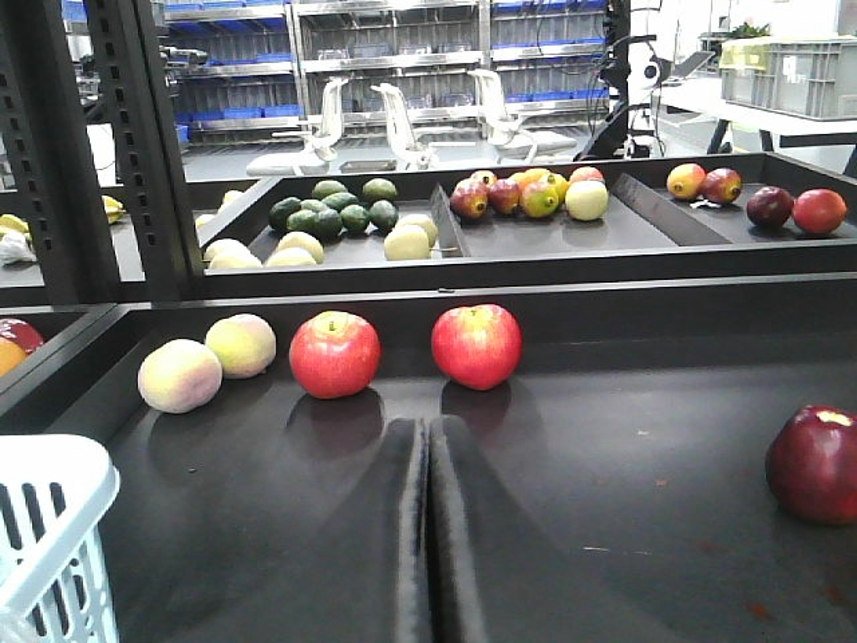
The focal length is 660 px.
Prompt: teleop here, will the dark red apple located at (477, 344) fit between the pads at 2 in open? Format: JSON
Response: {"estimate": false}

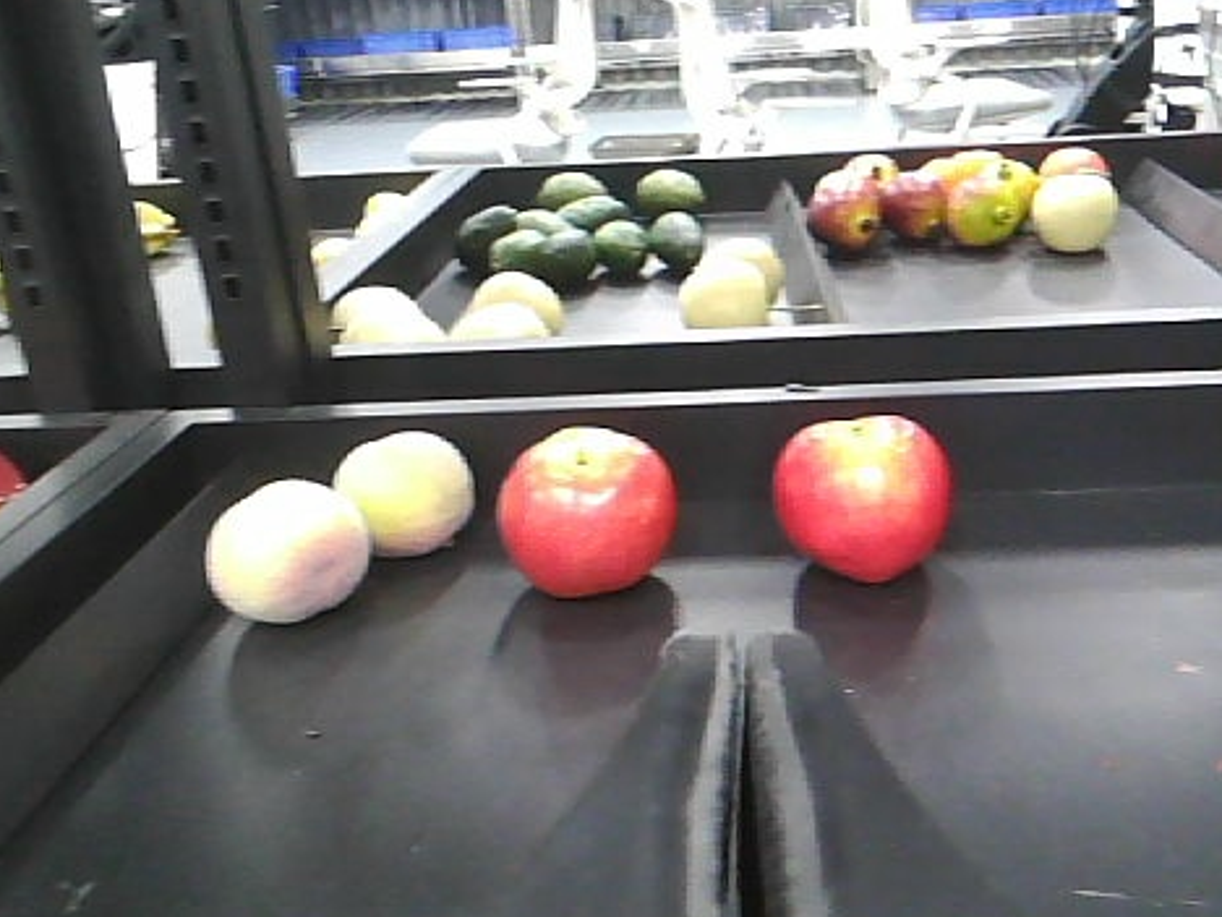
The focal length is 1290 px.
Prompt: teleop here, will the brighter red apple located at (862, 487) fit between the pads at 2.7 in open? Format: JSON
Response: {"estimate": false}

